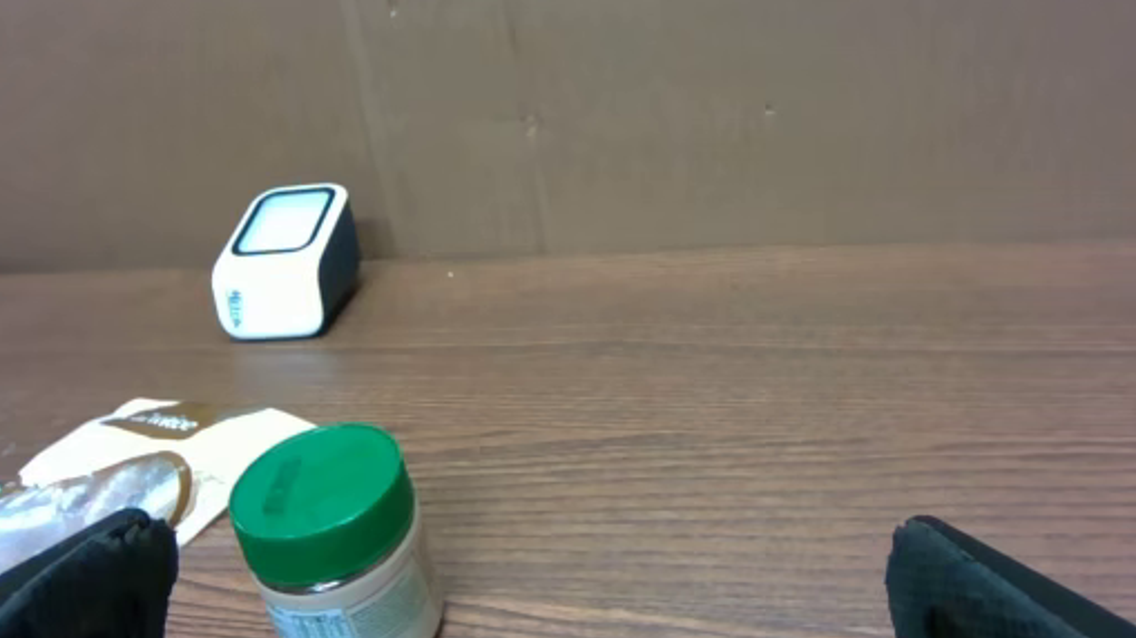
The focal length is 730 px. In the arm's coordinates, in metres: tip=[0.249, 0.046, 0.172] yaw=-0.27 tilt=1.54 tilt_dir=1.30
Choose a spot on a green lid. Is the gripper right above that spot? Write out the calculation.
Green lid: pixel (320, 500)
Spot straight below the gripper: below the picture
Error right in the picture: about -0.096 m
Error up in the picture: about 0.131 m
Picture right, in the arm's axes = (cos(yaw), sin(yaw)) = (cos(-0.27), sin(-0.27)) = (0.964, -0.267)
Picture up, in the arm's axes = (-sin(yaw), cos(yaw)) = (0.267, 0.964)
Move = error right * picture right + error up * picture up = -0.096 * (0.964, -0.267) + 0.131 * (0.267, 0.964) = (-0.058, 0.152) m
Goal = tip + move = (0.249, 0.046) + (-0.058, 0.152) = (0.191, 0.198) m
Distance to move = sqrt((-0.058)^2 + 0.152^2) = 0.163 m
Lined up (within 0.02 m)? 0.163 >= 0.02, so no
